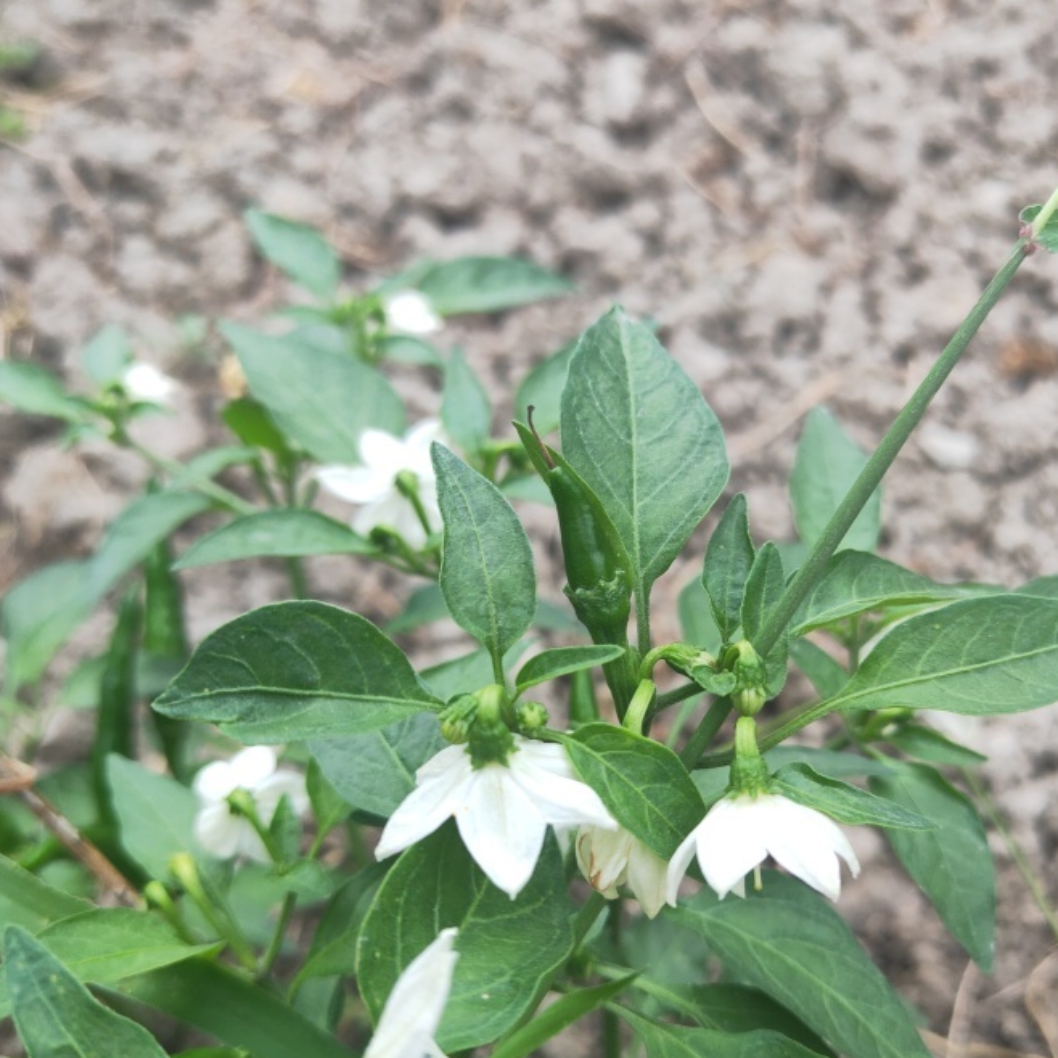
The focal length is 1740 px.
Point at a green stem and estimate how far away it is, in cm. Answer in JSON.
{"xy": [886, 455], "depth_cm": 23.5}
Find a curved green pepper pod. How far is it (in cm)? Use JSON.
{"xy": [586, 545], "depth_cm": 25.2}
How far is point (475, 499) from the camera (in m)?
0.244
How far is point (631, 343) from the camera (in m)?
0.278
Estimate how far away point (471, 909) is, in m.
0.249
